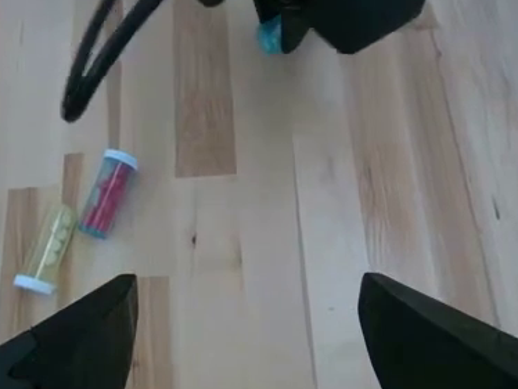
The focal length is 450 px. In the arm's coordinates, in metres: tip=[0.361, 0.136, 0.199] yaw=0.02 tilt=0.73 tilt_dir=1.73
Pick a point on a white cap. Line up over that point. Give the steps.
White cap: pixel (24, 281)
Spot straight below the gripper: (263, 354)
Gap right in the picture ≈ -0.156 m
Gap up in the picture ≈ 0.044 m
Picture right, in the arm's axes = (cos(yaw), sin(yaw)) = (cos(0.02), sin(0.02)) = (1.000, 0.020)
Picture up, in the arm's axes = (-sin(yaw), cos(yaw)) = (-0.020, 1.000)
Move = gap right · picture right + gap up · picture up = -0.156 · (1.000, 0.020) + 0.044 · (-0.020, 1.000) = (-0.157, 0.041) m
Goal = tip + move = (0.361, 0.136) + (-0.157, 0.041) = (0.204, 0.177) m
Length of the move = √((-0.157)² + 0.041²) = 0.162 m
Lined up before the move (within 0.02 m)? 0.162 ≥ 0.02, so no
